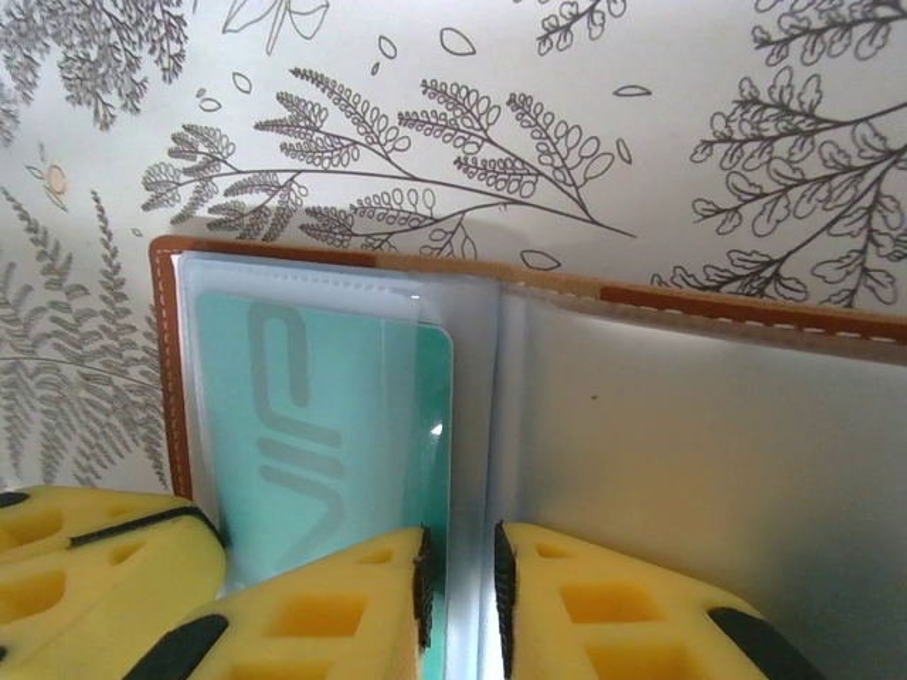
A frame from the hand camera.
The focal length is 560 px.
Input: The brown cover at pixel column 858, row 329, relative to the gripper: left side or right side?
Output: right
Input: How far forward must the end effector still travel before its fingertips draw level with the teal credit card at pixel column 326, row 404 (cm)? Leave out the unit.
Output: 1.2
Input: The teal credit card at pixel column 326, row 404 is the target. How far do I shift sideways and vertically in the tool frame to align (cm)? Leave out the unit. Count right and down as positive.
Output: [-2.3, -2.2]
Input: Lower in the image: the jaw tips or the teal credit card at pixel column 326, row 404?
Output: the jaw tips
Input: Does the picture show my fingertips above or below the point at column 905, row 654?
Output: above
